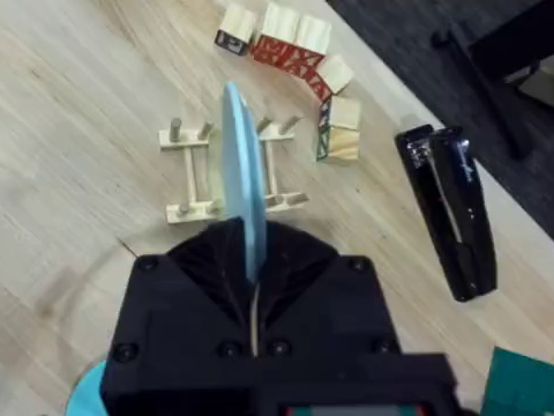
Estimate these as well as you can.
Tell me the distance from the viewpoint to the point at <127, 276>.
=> 0.37 meters
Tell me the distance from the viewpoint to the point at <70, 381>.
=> 0.35 meters
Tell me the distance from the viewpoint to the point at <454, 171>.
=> 0.40 meters
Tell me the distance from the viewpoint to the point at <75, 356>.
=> 0.35 meters
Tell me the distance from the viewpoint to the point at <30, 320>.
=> 0.34 meters
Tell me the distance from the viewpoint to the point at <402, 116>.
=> 0.45 meters
